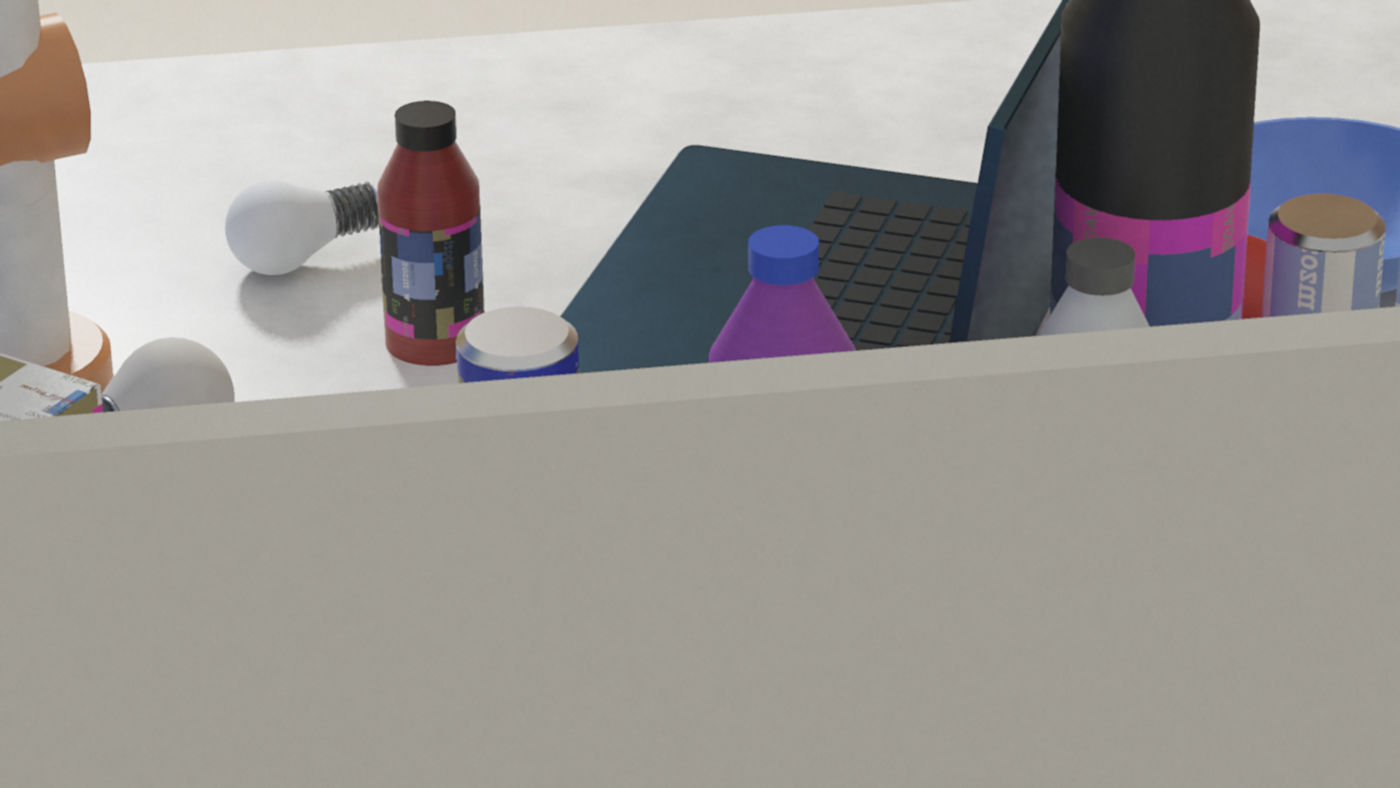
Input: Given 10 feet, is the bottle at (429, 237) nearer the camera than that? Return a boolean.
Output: true
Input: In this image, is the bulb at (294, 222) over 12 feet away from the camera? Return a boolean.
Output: false
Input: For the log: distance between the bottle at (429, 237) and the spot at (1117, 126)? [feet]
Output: 1.2 feet
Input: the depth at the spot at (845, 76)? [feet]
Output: 7.7 feet
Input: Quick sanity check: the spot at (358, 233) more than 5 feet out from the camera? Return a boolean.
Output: true
